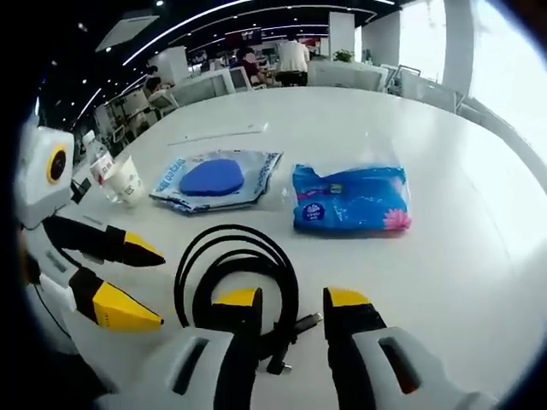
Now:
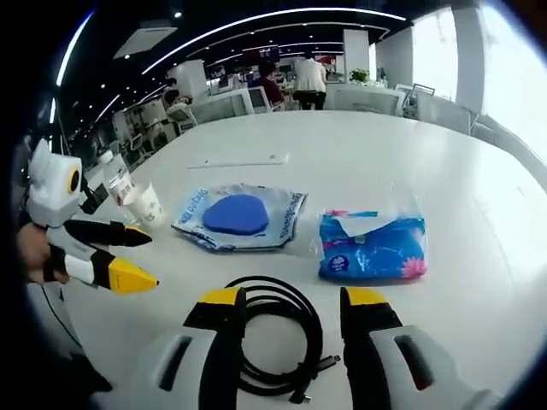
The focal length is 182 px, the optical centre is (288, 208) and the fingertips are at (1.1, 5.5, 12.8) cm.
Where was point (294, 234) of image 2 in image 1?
[268, 188]
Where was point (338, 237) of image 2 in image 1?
[312, 187]
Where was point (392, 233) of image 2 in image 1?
[370, 182]
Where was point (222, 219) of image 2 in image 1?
[198, 183]
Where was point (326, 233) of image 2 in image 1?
[301, 184]
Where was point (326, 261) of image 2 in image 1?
[299, 210]
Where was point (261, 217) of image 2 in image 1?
[236, 177]
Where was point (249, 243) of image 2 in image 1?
[223, 201]
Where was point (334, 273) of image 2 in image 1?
[310, 223]
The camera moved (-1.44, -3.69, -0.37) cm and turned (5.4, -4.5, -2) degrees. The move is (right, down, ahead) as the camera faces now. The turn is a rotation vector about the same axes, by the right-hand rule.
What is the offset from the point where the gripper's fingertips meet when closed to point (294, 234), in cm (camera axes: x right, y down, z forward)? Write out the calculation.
Match in image 1: (268, 188)
Lens distortion: small
Without the rotation = (268, 188) rotated by (-5.4, 4.5, 2) degrees = (283, 205)
Parallax in y = 205 − 234 = -29 px
Pixels from centre = 205 − 208 = -3 px
Depth = (focal length × move down − pixels from centre × move ahead) / parallax = (182 × (-3.69) − (-3) × (-0.37)) / (-29) = (-671.58 − 1.11) / (-29) = -672.69 / (-29) = 23.2 cm
Right of the camera = (x − centre x) × depth / focal length = (294 − 288) × 23.2 / 182 = 0.8 cm
Down from the camera = (y − centre y) × depth / focal length = (234 − 208) × 23.2 / 182 = 3.3 cm
Offset = (right, down, depth) − fingertips = (0.8, 3.3, 23.2) − (1.1, 5.5, 12.8) = (-0.3, -2.2, 10.4) cm
Is that point where the fingertips would close? no
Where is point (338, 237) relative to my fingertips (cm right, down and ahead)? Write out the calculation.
Match in image 1: (312, 187)
Lens distortion: small
Without the rotation = (312, 187) rotated by (-5.4, 4.5, 2) degrees = (327, 205)
Parallax in y = 205 − 237 = -32 px
Pixels from centre = 205 − 208 = -3 px
Depth = (focal length × move down − pixels from centre × move ahead) / parallax = (182 × (-3.69) − (-3) × (-0.37)) / (-32) = (-671.58 − 1.11) / (-32) = -672.69 / (-32) = 21.0 cm
Right of the camera = (x − centre x) × depth / focal length = (338 − 288) × 21.0 / 182 = 5.8 cm
Down from the camera = (y − centre y) × depth / focal length = (237 − 208) × 21.0 / 182 = 3.3 cm
Offset = (right, down, depth) − fingertips = (5.8, 3.3, 21.0) − (1.1, 5.5, 12.8) = (4.7, -2.2, 8.2) cm
Is that point where the fingertips would close? no
